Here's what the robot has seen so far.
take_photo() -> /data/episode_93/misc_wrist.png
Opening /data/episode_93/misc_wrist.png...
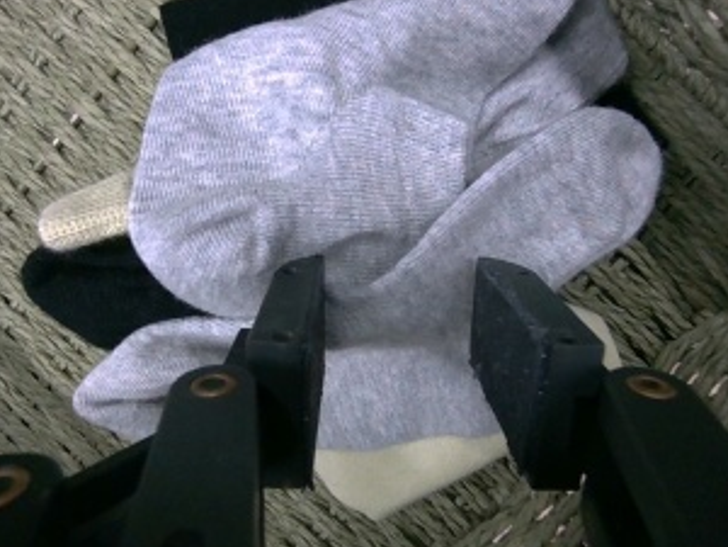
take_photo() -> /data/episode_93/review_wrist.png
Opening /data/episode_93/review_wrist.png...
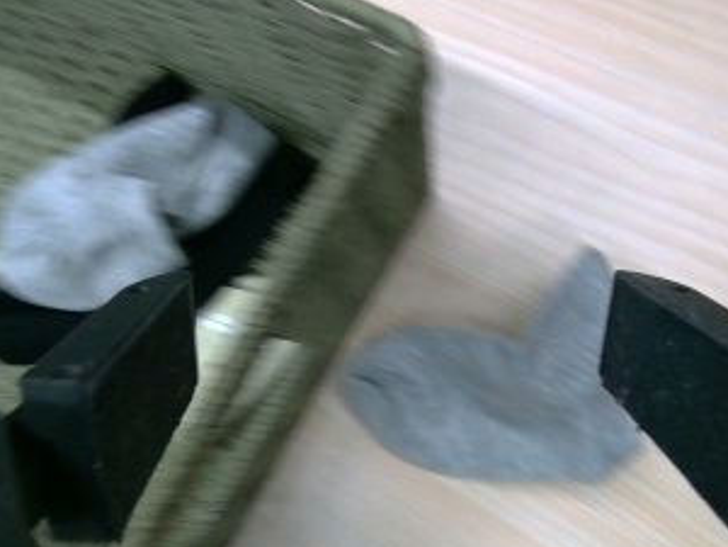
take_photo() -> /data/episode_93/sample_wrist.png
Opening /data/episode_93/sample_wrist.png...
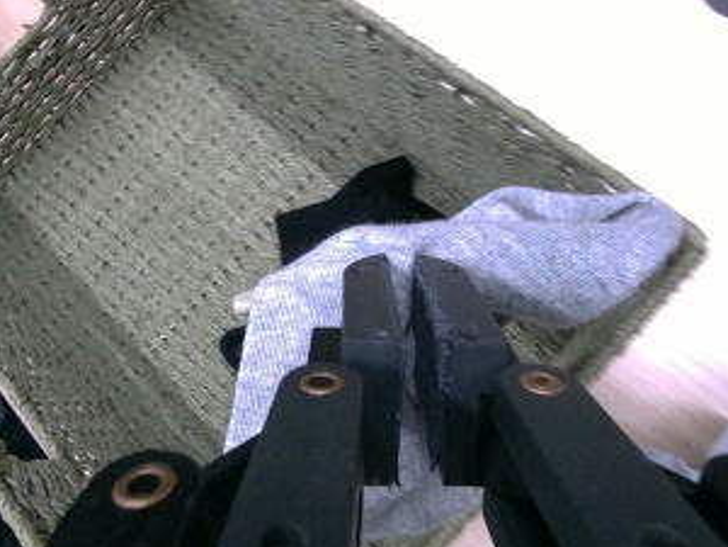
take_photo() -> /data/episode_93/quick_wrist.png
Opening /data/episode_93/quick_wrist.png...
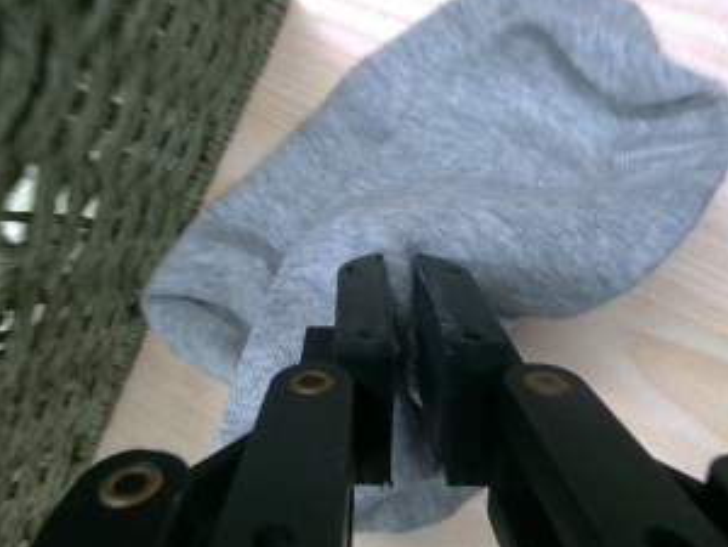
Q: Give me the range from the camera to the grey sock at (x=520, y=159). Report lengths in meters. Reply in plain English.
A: Roughly 0.135m from the viewpoint.
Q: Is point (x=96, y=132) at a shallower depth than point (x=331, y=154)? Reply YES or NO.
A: YES
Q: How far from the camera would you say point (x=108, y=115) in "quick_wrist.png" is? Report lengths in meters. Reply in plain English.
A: Estimated at 0.111m.
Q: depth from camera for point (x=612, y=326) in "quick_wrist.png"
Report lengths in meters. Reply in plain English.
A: Around 0.147m.
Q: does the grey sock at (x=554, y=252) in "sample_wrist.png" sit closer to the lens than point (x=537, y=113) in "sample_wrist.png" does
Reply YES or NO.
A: YES
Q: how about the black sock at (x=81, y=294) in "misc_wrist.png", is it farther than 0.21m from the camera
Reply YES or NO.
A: NO
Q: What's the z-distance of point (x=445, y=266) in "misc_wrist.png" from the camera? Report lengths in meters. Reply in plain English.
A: Maybe 0.095m.
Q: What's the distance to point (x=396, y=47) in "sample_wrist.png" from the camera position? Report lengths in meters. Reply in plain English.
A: The camera is 0.230m from point (x=396, y=47) in "sample_wrist.png".
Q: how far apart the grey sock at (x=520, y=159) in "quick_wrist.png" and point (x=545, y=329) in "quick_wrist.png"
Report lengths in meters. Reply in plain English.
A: Estimated: 0.049m.
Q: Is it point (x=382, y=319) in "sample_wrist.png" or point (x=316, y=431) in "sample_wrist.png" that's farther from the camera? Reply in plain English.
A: Point (x=382, y=319) in "sample_wrist.png", it's more distant.
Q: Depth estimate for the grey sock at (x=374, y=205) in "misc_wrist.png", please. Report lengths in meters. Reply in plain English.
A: 0.100m.
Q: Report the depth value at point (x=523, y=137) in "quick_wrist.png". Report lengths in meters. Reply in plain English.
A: I'd say 0.135m.
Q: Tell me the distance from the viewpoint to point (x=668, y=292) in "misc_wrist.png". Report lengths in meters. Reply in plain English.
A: 0.157m or so.
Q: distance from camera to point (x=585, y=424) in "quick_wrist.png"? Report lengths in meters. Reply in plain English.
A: Somewhere near 0.063m.
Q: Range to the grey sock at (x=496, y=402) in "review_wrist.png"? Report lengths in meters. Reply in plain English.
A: 0.233m or so.
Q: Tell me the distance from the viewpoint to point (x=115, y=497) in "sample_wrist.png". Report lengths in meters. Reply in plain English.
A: Somewhere near 0.055m.
